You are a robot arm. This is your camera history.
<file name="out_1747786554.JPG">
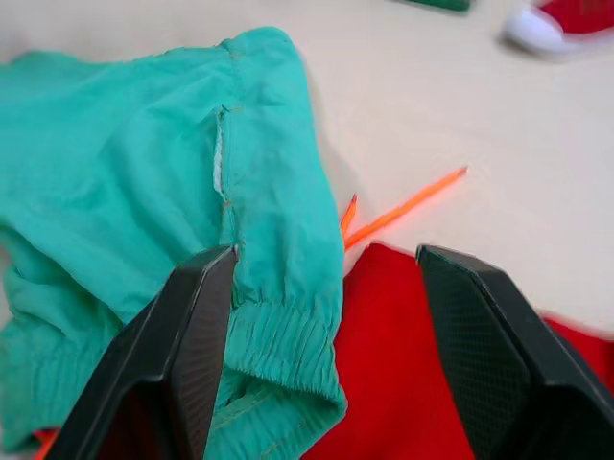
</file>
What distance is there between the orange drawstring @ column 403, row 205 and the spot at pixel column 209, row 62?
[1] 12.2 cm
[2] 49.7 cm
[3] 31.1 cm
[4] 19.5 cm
[4]
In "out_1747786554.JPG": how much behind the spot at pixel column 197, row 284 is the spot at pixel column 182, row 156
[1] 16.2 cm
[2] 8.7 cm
[1]
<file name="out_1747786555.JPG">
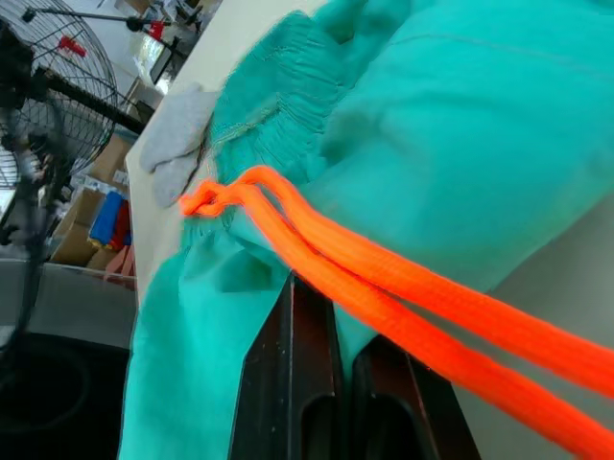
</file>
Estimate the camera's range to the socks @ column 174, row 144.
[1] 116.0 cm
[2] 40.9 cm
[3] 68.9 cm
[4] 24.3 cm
[2]
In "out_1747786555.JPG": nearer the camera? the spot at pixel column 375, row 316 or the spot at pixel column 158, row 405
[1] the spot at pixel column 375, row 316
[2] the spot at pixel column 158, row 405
[1]
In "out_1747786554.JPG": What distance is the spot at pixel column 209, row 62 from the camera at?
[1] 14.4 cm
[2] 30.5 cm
[2]
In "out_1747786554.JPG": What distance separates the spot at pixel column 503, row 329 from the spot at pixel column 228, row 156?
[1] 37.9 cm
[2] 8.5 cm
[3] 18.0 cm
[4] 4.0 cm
[3]
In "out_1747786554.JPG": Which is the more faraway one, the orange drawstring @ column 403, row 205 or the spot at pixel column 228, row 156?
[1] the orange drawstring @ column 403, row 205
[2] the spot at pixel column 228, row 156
[1]
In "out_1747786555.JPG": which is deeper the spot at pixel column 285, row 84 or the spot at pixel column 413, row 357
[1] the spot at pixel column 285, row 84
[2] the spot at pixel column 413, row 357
[1]
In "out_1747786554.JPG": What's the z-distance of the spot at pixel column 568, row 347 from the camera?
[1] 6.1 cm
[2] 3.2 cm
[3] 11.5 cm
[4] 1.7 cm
[1]
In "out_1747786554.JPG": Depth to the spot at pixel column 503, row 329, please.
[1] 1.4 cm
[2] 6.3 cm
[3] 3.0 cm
[2]
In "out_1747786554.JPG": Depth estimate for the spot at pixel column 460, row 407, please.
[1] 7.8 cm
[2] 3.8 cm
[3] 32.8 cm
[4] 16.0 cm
[1]
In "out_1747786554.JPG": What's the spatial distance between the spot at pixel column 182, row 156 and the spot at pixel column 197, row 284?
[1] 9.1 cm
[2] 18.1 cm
[2]
